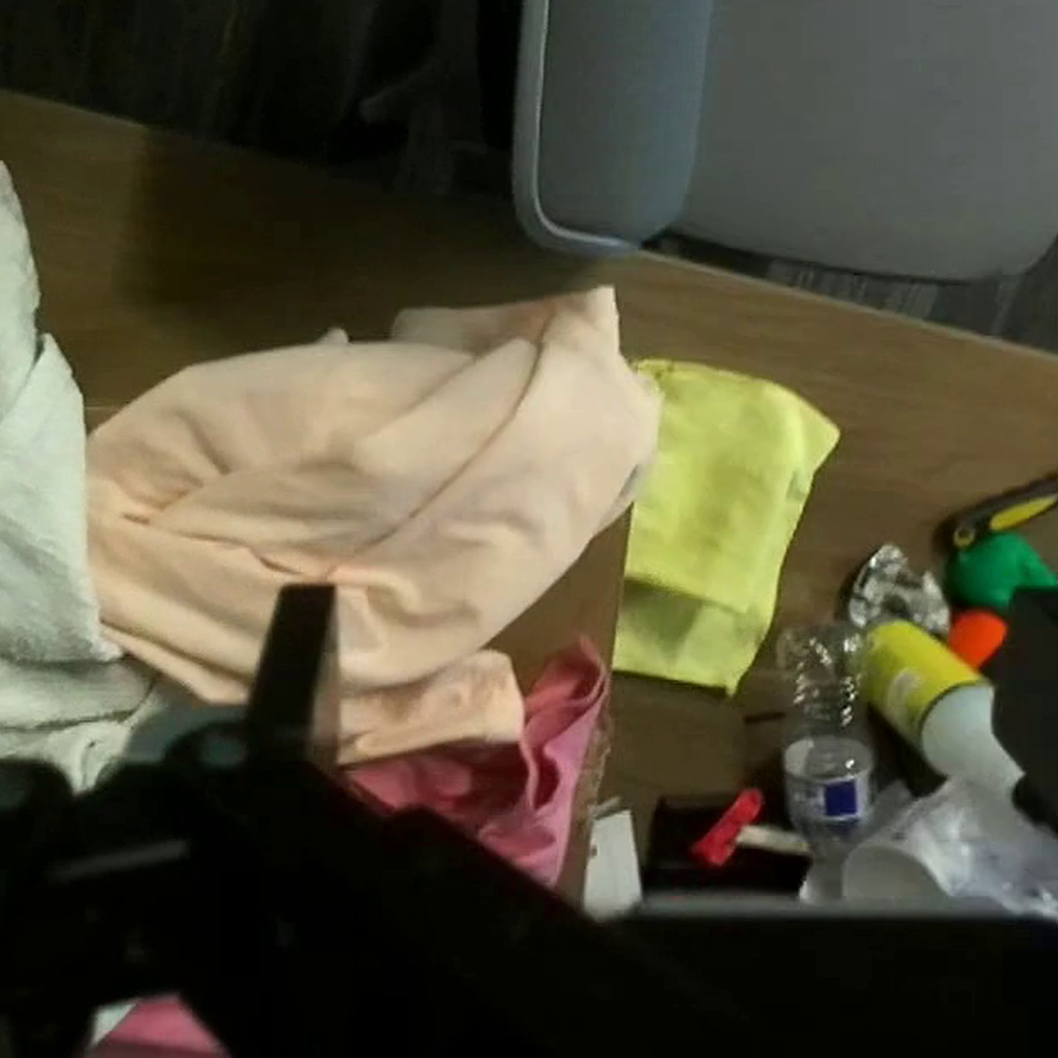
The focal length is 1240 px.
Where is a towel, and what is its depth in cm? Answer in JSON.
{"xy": [10, 680], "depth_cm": 50.9}
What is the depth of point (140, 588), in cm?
50.4
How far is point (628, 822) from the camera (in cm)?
92.7
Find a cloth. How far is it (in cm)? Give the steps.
Position in the image: (746, 439)
Endpoints: (684, 680), (743, 376)
Size in the image = sqrt((743 - 684)^2 + (680 - 376)^2) = 310 px
Real size ≈ 22.6 cm
Distance = focal length * real size / size in the image = 1240 * 22.6 / 310 = 90.4 cm
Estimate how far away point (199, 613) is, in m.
0.505
